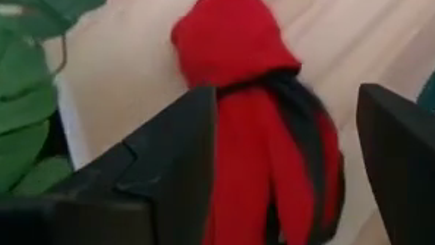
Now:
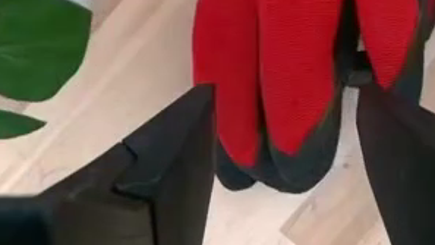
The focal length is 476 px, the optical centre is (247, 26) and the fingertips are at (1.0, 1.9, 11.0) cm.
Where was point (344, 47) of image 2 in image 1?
[270, 238]
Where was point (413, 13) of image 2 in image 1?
[314, 214]
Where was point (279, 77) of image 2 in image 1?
out of view
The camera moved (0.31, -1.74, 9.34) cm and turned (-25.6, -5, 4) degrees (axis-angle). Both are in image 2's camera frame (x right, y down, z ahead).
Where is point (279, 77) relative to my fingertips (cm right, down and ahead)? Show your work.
Match in image 1: out of view, so can't triangulate
Depth ≈ 13.7 cm
Right of the camera = (x - centre x) * depth / focal length = (279 - 247) * 13.7 / 476 = 0.9 cm
Down from the camera = (y - centre y) * depth / focal length = (77 - 26) * 13.7 / 476 = 1.5 cm
Offset = (right, down, depth) - fingertips = (0.9, 1.5, 13.7) - (1.0, 1.9, 11.0) = (-0.1, -0.4, 2.7) cm
Between the fingers? no
